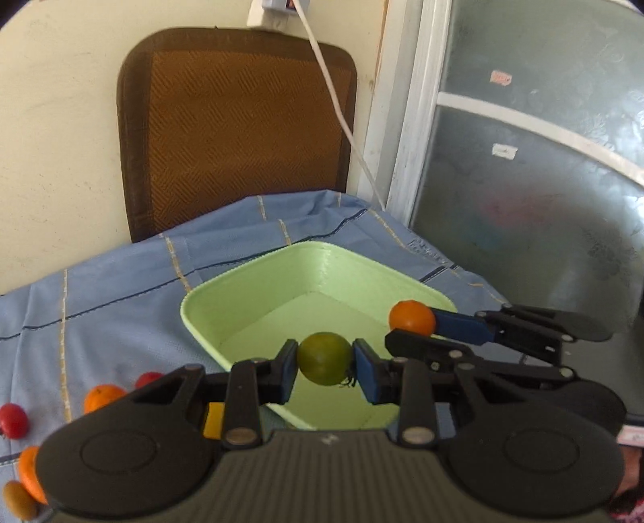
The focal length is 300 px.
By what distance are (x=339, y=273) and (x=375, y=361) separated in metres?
0.191

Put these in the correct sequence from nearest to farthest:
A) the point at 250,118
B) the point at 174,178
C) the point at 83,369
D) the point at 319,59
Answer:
the point at 83,369 < the point at 319,59 < the point at 174,178 < the point at 250,118

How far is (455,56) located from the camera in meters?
0.365

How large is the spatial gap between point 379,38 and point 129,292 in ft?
1.921

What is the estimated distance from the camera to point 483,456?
49 mm

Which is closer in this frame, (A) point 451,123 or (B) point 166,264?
(B) point 166,264

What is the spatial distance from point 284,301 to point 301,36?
0.386m

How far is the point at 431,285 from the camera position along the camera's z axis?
366 millimetres

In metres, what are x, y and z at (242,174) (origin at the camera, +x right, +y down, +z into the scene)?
(-0.124, -0.147, 0.401)

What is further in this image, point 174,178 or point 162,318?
point 174,178

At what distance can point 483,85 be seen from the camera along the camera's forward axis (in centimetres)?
35.3

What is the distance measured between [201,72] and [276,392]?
0.362m

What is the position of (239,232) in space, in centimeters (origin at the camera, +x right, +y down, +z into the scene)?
(-11.9, -5.9, 38.2)

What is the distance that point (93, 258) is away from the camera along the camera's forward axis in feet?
0.993

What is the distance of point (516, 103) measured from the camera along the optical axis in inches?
12.77

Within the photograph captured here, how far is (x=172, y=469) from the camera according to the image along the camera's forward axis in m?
0.045

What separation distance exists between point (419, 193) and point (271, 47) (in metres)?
0.355

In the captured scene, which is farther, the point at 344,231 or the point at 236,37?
the point at 344,231

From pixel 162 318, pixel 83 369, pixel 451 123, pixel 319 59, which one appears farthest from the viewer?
pixel 451 123

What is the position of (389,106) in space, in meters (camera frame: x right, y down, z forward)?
(0.111, -0.315, 0.481)

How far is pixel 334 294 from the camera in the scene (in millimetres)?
311

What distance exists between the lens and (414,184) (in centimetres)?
50.3

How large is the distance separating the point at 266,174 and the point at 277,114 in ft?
0.308
